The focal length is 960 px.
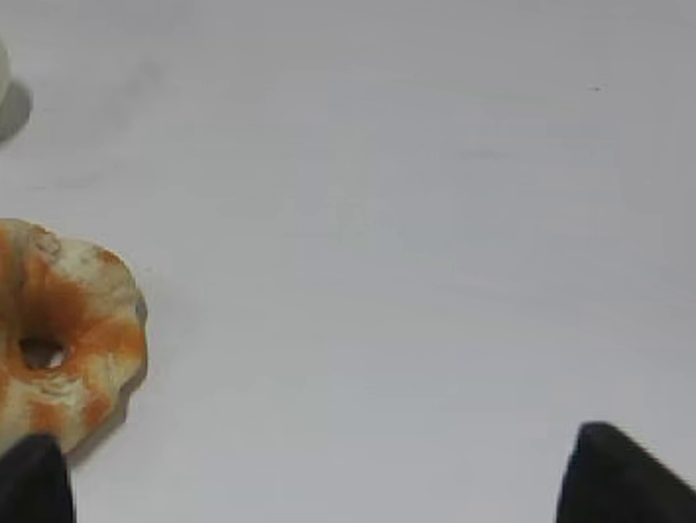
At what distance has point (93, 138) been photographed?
489 millimetres

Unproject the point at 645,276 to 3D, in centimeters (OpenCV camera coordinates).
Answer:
(13.8, 0.7, 45.0)

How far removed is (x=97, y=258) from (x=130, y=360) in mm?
47

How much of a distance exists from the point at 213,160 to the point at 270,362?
12.6 cm

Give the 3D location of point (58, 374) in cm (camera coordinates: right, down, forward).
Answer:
(-11.5, 4.5, 37.8)

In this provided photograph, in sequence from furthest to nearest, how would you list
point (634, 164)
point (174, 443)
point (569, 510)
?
point (634, 164) > point (174, 443) > point (569, 510)

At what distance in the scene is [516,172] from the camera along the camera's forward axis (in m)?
0.490

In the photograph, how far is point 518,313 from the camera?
0.432m

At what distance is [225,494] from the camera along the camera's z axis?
368mm

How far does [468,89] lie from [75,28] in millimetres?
221

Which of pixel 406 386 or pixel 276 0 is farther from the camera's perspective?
pixel 276 0

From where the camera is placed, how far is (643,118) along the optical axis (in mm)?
521

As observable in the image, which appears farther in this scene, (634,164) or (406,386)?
(634,164)

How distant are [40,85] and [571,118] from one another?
281 millimetres

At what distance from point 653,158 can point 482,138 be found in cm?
8.7

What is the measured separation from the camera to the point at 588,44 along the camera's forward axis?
559 millimetres

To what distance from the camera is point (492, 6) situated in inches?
22.74

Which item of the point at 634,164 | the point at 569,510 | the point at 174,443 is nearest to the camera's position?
the point at 569,510

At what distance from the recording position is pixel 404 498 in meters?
0.371

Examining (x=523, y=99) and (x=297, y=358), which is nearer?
(x=297, y=358)

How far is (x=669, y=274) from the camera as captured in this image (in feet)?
1.483

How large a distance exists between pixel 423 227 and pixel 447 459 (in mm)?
125

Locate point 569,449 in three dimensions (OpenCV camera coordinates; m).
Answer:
(0.089, 0.076, 0.389)
